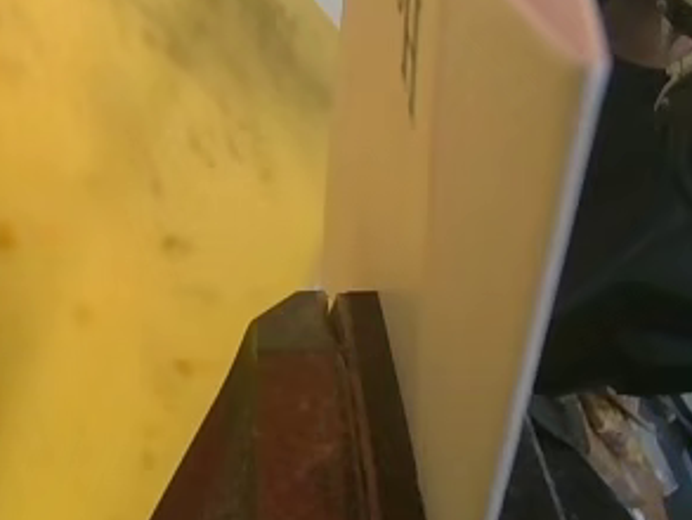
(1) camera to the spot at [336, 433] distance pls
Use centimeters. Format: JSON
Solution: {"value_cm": 6.6}
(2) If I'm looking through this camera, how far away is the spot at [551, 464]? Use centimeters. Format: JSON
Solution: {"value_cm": 7.0}
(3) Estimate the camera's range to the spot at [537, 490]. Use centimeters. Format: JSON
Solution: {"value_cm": 6.7}
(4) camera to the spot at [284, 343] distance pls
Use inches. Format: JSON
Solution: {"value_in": 3.0}
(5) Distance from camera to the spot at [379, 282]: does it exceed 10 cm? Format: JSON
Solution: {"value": false}
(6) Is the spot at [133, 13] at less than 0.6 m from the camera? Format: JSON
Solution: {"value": true}
